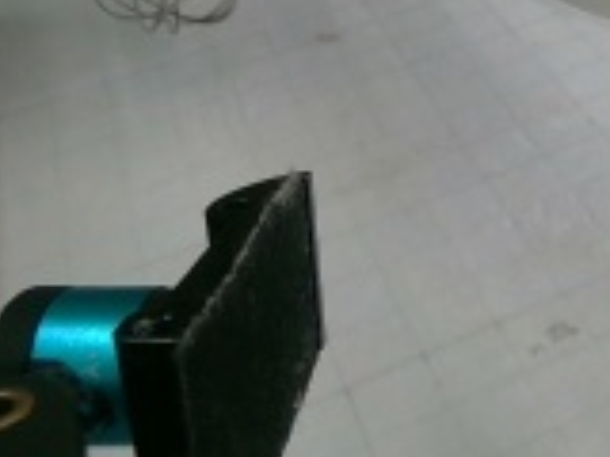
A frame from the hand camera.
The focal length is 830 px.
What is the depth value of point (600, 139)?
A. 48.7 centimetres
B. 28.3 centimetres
B.
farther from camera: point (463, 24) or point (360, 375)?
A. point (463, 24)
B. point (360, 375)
A.
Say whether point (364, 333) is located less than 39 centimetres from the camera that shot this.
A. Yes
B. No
A.
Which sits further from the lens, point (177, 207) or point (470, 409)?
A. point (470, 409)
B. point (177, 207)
B.
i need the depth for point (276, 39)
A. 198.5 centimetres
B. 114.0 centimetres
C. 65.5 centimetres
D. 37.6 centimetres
D.
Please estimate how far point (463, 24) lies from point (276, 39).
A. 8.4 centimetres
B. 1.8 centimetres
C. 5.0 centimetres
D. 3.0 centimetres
A.
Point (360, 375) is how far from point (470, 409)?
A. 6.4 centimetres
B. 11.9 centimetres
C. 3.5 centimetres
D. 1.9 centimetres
C.
